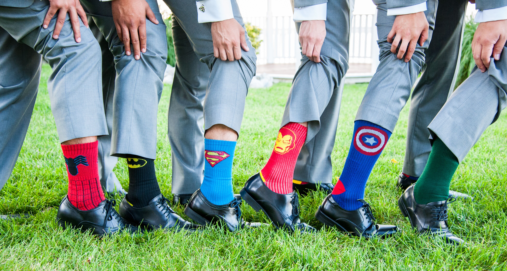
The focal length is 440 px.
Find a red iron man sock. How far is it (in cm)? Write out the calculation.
Location: (284, 158)
Endpoints: (273, 191), (296, 123)
Apparent size = √((296 − 273)² + (191 − 123)²) = 72 px
Actual size ≈ 21.3 cm
Distance = focal length × actual size ÷ apparent size = 440 × 21.3 ÷ 72 = 130.2 cm
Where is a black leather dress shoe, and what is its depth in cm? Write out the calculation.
Location: (352, 220)
Endpoints: (317, 208), (395, 232)
Apparent size = √((395 − 317)² + (232 − 208)²) = 82 px
Actual size ≈ 24.1 cm
Distance = focal length × actual size ÷ apparent size = 440 × 24.1 ÷ 82 = 129.3 cm
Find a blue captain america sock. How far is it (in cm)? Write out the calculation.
Location: (359, 163)
Endpoints: (343, 208), (374, 124)
Apparent size = √((374 − 343)² + (208 − 124)²) = 90 px
Actual size ≈ 26.2 cm
Distance = focal length × actual size ÷ apparent size = 440 × 26.2 ÷ 90 = 128.1 cm
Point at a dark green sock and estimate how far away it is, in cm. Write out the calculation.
Location: (436, 175)
Endpoints: (425, 203), (446, 146)
Apparent size = √((446 − 425)² + (203 − 146)²) = 61 px
Actual size ≈ 17.7 cm
Distance = focal length × actual size ÷ apparent size = 440 × 17.7 ÷ 61 = 127.7 cm
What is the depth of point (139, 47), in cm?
125.1
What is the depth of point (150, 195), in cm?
126.8
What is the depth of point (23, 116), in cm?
140.2
